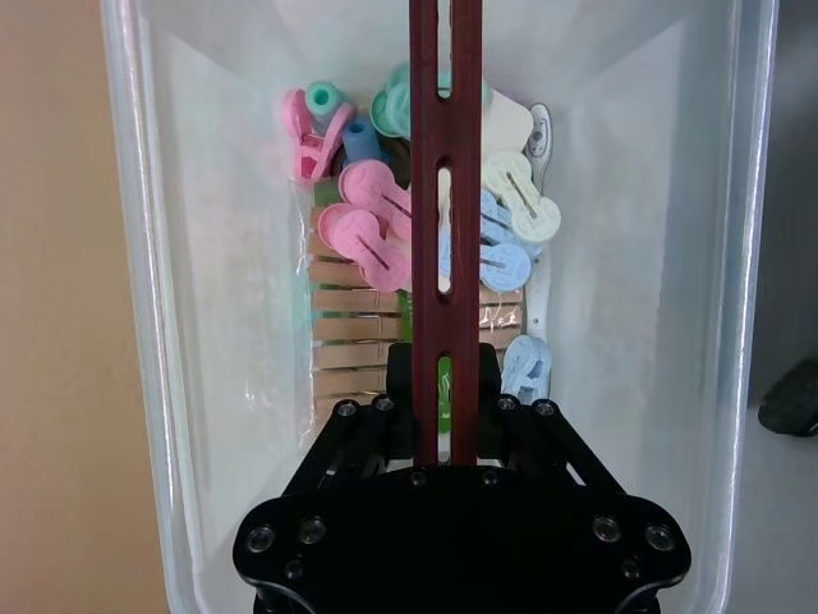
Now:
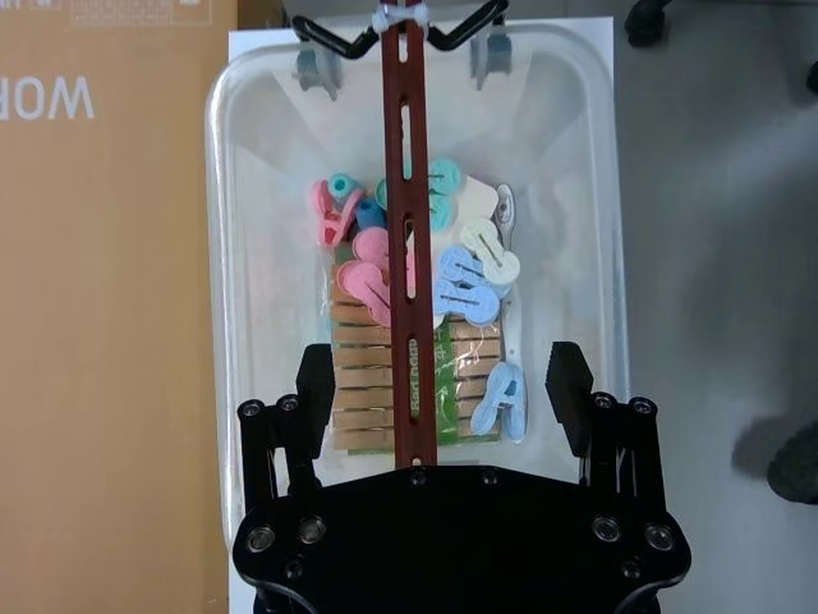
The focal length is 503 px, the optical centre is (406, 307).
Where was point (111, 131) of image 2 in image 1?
out of view
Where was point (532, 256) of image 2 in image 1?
[567, 202]
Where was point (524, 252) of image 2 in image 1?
[561, 197]
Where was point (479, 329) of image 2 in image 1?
[498, 293]
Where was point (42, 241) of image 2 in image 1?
out of view
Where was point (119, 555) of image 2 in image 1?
[63, 539]
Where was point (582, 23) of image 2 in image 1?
out of view
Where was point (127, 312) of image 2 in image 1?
[46, 256]
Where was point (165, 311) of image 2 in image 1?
[97, 256]
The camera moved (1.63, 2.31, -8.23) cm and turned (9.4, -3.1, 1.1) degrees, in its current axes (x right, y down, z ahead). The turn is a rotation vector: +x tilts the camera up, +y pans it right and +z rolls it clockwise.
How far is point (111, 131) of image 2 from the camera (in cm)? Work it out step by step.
Match in image 1: out of view, so can't triangulate
Depth by eye ≈ 44.1 cm
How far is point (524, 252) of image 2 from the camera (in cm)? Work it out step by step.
Match in image 1: (561, 197)
Lens distortion: small
With the camera's turn undone = (561, 197) rotated by (-9.4, 3.1, -1.1) degrees = (586, 277)
Parallax in x = 586 − 524 = 62 px
Pixels from centre = 586 − 406 = 180 px
Depth = (focal length × move right − pixels from centre × move ahead) ÷ parallax = (503 × 1.63 − 180 × (-8.23)) ÷ 62 = (819.89 − (-1481.4)) ÷ 62 = 2301.29 ÷ 62 = 37.1 cm
